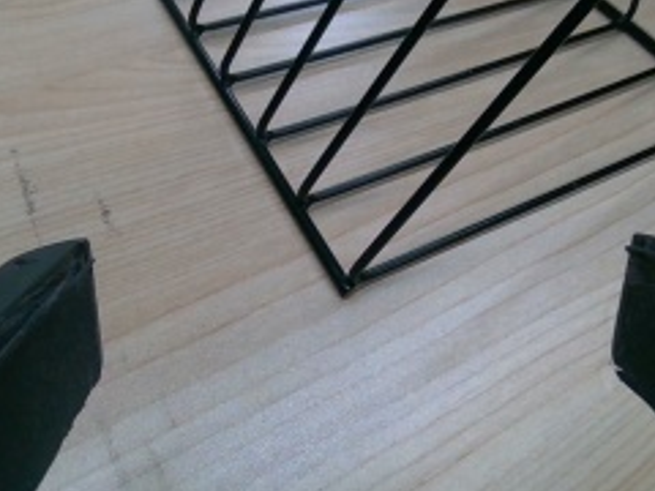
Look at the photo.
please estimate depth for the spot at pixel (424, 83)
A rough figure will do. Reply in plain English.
Looking through the camera, the spot at pixel (424, 83) is about 24 centimetres away.
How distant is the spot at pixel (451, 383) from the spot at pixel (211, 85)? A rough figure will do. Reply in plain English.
The spot at pixel (211, 85) and the spot at pixel (451, 383) sit about 14 centimetres from each other.
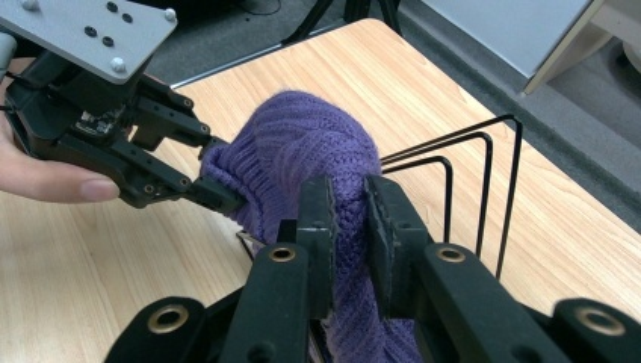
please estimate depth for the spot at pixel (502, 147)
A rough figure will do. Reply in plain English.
Looking through the camera, the spot at pixel (502, 147) is about 40 centimetres away.
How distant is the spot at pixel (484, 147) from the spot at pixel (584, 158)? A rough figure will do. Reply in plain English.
The spot at pixel (584, 158) and the spot at pixel (484, 147) sit about 105 centimetres from each other.
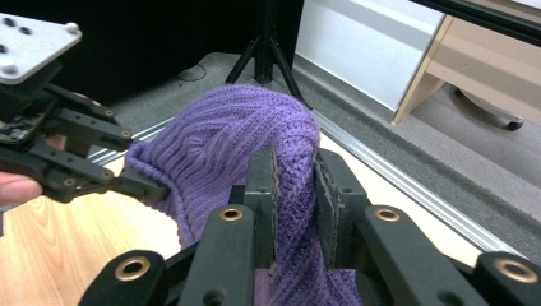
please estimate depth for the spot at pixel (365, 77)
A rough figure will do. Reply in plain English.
Looking through the camera, the spot at pixel (365, 77) is about 147 centimetres away.
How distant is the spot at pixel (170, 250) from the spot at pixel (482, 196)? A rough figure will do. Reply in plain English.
The spot at pixel (482, 196) and the spot at pixel (170, 250) sit about 131 centimetres from each other.
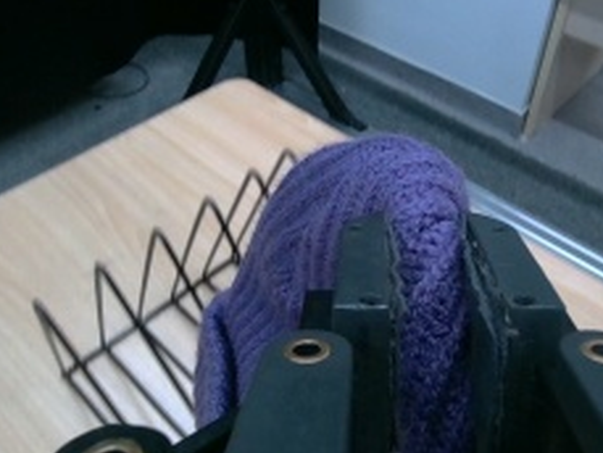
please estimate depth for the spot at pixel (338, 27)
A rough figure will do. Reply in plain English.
Looking through the camera, the spot at pixel (338, 27) is about 182 centimetres away.
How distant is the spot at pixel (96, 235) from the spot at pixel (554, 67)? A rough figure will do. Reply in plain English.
The spot at pixel (554, 67) and the spot at pixel (96, 235) sit about 126 centimetres from each other.
